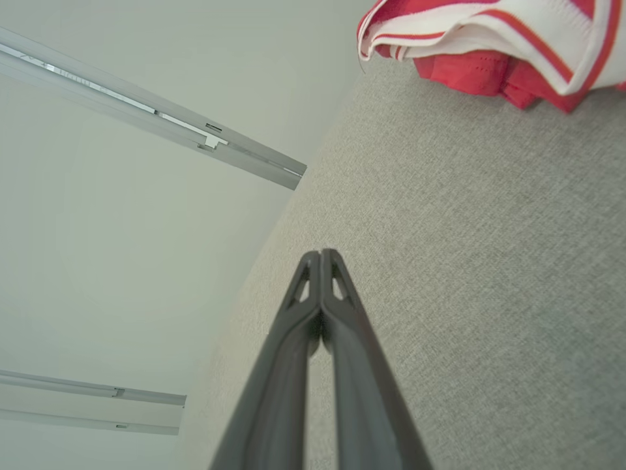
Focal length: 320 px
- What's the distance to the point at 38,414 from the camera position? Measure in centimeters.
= 91.3
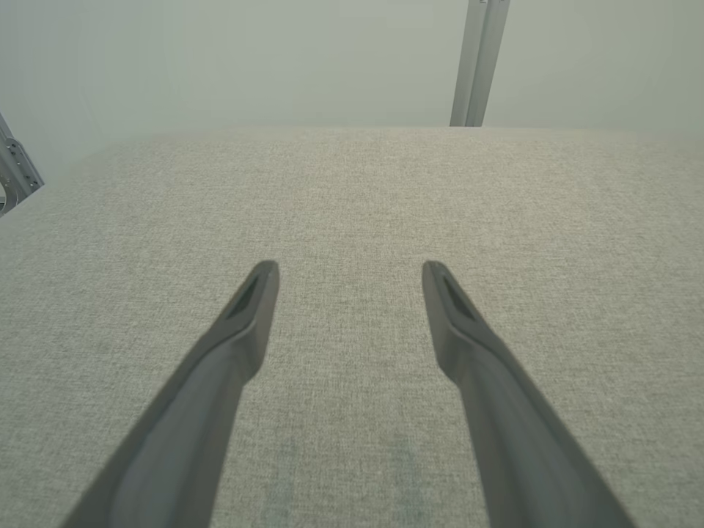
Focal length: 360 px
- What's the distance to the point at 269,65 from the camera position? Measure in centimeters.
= 65.5
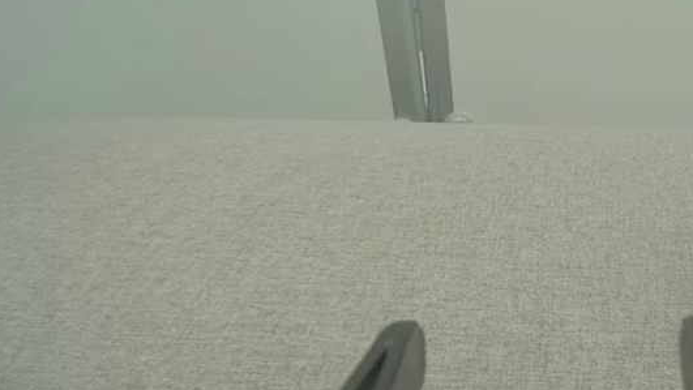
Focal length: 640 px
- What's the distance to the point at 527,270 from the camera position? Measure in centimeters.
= 27.3
